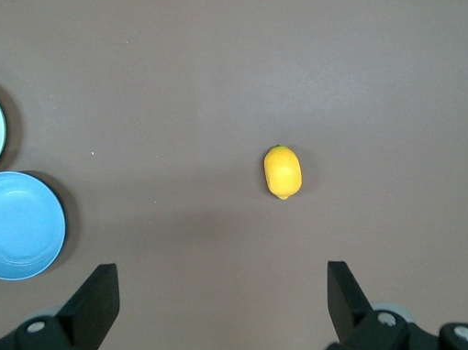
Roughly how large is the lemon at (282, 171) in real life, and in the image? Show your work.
Physical size ≈ 8.6 cm
Opposite edges: (278, 146), (287, 197)
Size in pixels = √((287 − 278)² + (197 − 146)²) = 52 px
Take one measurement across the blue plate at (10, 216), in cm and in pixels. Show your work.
Physical size ≈ 19.7 cm
Opposite edges: (10, 172), (10, 279)
Size in pixels = 279 − 172 = 107 px
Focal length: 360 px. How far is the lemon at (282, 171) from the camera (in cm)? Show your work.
Distance from the camera = focal length × physical size ÷ size in pixels = 360 × 8.6 ÷ 52 = 59.5 cm
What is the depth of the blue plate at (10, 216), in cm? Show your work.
Distance from the camera = focal length × physical size ÷ size in pixels = 360 × 19.7 ÷ 107 = 66.3 cm
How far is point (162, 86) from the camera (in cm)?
64.0
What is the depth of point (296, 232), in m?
0.648
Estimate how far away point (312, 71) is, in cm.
63.1
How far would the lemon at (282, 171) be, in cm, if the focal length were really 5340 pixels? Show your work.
Distance from the camera = focal length × physical size ÷ size in pixels = 5340 × 8.6 ÷ 52 = 883.2 cm
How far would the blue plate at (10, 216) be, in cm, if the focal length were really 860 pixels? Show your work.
Distance from the camera = focal length × physical size ÷ size in pixels = 860 × 19.7 ÷ 107 = 158.3 cm
